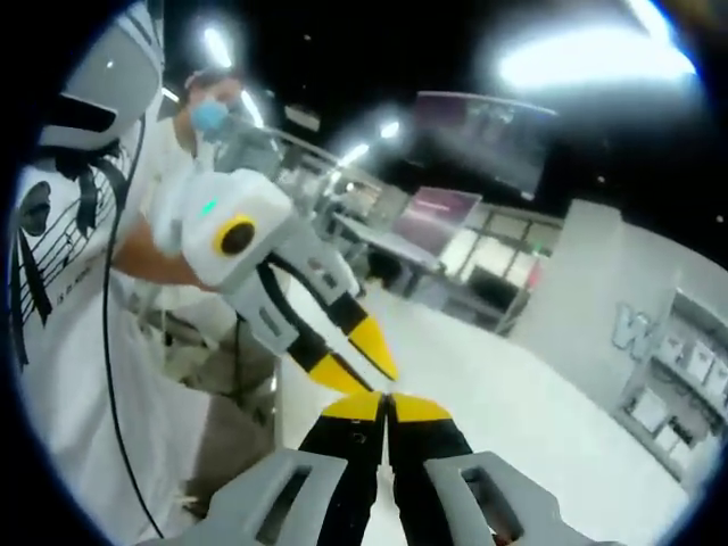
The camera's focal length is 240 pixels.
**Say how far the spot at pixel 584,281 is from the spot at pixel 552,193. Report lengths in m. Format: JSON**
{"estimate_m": 1.53}

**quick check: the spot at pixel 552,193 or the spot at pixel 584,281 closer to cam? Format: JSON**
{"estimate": "spot at pixel 584,281"}

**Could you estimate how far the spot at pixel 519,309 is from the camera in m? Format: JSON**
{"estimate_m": 2.59}

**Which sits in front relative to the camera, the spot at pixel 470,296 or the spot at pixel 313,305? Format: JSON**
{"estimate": "spot at pixel 313,305"}

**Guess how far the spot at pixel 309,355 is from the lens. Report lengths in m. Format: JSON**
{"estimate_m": 0.15}

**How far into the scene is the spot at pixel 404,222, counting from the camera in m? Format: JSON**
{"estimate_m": 0.89}

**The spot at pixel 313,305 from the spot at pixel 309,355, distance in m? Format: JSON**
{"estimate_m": 0.23}

